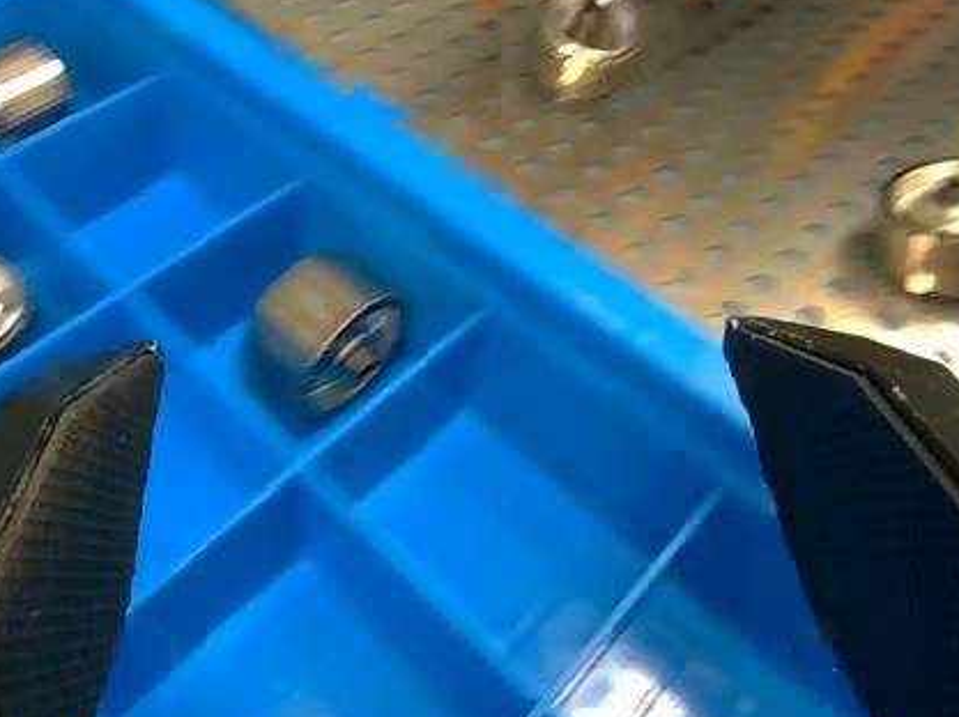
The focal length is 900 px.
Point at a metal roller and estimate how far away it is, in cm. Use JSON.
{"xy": [955, 212], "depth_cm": 25.7}
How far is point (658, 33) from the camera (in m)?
0.342
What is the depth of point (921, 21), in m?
0.352
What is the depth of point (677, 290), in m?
0.263
